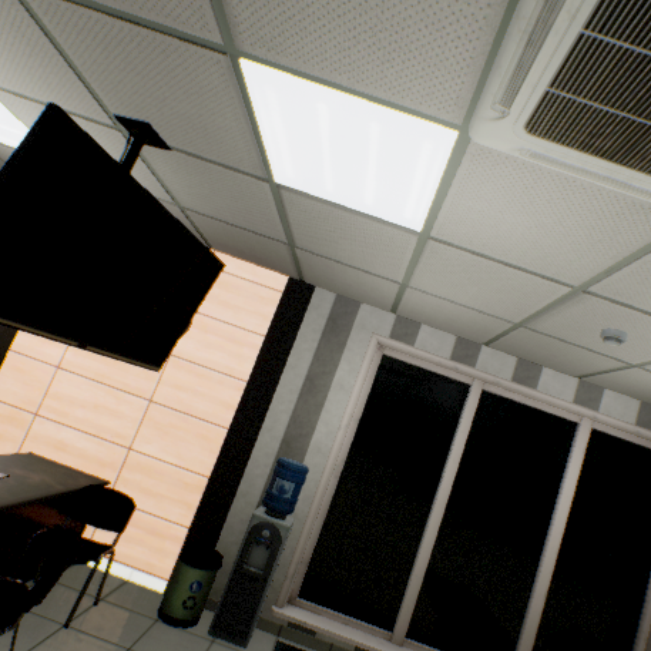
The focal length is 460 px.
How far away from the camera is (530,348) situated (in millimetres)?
4117

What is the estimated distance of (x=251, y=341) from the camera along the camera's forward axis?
4769 millimetres

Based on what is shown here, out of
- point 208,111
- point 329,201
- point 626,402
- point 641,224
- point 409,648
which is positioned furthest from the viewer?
point 626,402

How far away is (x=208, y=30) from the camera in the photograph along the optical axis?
6.20 feet

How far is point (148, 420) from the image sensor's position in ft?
15.2

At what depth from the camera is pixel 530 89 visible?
4.78 feet

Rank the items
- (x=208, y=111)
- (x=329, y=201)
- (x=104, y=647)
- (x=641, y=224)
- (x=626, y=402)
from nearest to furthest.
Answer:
1. (x=641, y=224)
2. (x=208, y=111)
3. (x=329, y=201)
4. (x=104, y=647)
5. (x=626, y=402)

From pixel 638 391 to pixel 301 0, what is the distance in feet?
14.2

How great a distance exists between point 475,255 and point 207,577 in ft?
11.2

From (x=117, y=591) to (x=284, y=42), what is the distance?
442 cm

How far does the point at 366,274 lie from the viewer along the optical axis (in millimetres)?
3876

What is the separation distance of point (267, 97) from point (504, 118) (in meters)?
1.07

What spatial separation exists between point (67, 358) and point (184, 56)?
12.1 feet

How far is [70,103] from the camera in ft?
9.72

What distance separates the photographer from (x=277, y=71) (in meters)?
1.96

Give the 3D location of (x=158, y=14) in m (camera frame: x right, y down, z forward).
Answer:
(-0.64, -1.21, 1.92)

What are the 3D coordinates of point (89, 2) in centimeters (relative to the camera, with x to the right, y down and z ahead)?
(-96, -131, 204)

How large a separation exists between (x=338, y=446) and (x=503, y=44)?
3709 millimetres

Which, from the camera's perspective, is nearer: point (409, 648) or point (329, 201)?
point (329, 201)

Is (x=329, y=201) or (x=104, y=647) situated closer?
(x=329, y=201)

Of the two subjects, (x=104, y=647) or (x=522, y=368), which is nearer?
(x=104, y=647)

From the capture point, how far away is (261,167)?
2.79 m

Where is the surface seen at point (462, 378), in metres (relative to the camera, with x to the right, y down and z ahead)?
(1.46, 0.57, 4.71)
